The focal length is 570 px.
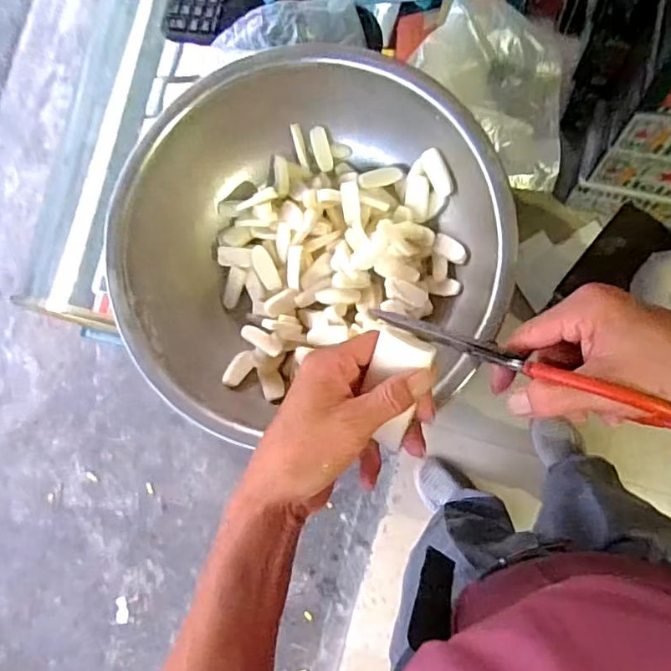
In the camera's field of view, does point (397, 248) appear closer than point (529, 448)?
Yes

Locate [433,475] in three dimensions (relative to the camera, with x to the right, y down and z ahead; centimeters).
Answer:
(26.2, 37.2, 149.0)

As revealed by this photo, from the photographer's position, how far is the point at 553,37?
167.7cm

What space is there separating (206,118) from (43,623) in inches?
81.84

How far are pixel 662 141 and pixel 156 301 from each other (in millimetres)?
1072

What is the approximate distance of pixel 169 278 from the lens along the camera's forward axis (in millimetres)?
543

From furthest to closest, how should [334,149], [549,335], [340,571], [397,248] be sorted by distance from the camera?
[340,571]
[334,149]
[397,248]
[549,335]

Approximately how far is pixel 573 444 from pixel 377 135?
1137 millimetres

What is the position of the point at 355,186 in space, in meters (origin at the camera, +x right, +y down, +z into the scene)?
(0.020, -0.137, 0.537)

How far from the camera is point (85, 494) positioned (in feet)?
6.45

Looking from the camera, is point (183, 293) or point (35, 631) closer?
point (183, 293)

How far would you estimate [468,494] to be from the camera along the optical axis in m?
1.43

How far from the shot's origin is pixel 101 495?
194.7cm

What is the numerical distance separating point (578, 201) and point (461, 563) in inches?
48.76

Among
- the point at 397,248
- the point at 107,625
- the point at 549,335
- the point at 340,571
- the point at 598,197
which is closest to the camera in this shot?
the point at 549,335

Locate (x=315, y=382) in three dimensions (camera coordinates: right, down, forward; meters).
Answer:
(-0.012, 0.031, 0.373)

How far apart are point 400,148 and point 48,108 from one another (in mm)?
2289

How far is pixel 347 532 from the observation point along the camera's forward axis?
171.2 cm

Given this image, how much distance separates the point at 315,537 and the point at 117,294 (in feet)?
4.57

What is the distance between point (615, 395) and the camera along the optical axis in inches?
12.41

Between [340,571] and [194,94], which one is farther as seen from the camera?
[340,571]

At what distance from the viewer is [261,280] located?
553mm

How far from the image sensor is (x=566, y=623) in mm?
325
